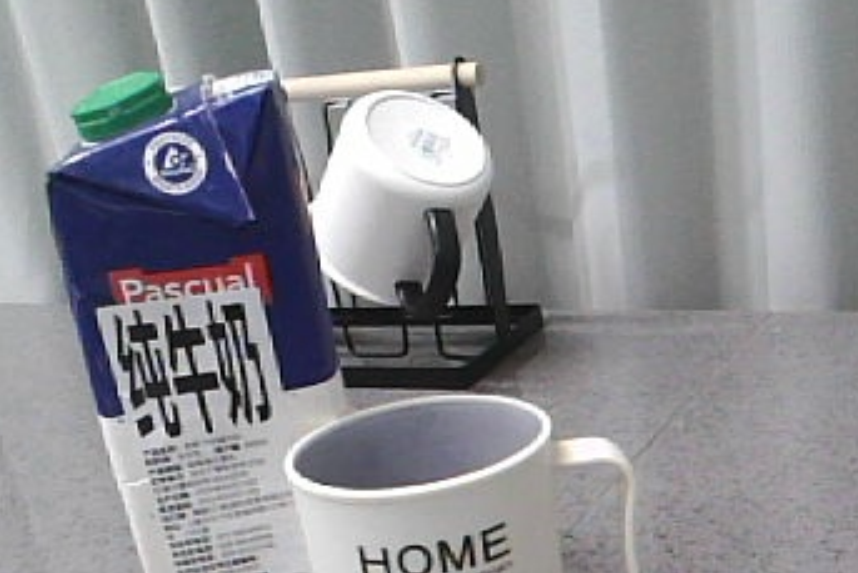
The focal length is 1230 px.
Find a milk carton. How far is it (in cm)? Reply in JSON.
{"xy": [178, 208], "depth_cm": 37.9}
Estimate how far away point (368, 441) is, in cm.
40.8
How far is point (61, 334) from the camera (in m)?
0.945
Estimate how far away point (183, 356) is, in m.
0.395
